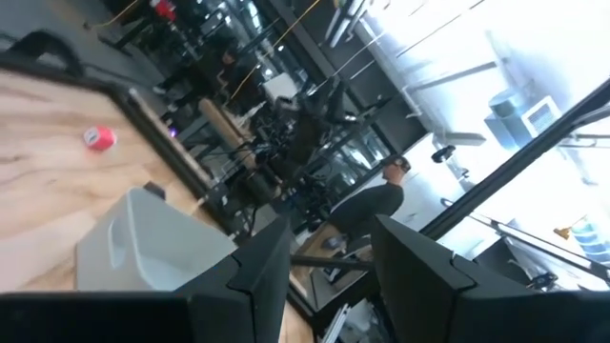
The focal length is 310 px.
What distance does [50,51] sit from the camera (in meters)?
0.538

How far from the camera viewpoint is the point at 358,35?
4.084 m

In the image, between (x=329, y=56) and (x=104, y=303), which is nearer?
(x=104, y=303)

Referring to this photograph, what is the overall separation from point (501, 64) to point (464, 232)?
6.365 feet

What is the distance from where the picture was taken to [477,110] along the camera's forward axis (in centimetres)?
301.8

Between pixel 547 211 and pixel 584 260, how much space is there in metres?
0.456

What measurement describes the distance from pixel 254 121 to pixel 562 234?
9.040ft

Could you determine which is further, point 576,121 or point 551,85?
point 551,85

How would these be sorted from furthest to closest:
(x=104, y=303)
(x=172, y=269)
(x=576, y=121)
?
(x=576, y=121), (x=172, y=269), (x=104, y=303)

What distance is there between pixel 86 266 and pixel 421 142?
3.933 meters

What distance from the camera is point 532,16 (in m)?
1.983

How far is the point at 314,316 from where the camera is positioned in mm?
765

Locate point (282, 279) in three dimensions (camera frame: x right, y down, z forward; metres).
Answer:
(-0.007, 0.029, 0.084)

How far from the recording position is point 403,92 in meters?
4.010

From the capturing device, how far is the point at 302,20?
4.120 m

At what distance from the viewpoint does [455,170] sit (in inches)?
146.43

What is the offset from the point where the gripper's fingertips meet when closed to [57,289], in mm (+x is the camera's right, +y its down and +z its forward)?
(-237, 85, 168)

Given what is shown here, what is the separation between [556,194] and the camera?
2557 mm

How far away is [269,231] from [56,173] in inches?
16.21

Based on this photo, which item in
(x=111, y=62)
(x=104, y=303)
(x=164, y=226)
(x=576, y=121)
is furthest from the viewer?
(x=111, y=62)

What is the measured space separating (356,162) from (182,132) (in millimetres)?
2248

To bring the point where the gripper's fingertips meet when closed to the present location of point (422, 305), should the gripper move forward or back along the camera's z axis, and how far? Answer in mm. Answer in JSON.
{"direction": "back", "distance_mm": 39}

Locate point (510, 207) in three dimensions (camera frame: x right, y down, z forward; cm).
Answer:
(203.8, 33.0, 306.8)

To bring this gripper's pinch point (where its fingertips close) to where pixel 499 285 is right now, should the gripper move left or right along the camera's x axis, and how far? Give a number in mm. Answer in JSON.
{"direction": "right", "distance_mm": 27}

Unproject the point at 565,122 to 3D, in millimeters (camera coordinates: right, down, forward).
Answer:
(570, -115, 673)

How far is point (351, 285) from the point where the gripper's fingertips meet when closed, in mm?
721

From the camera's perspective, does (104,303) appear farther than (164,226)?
No
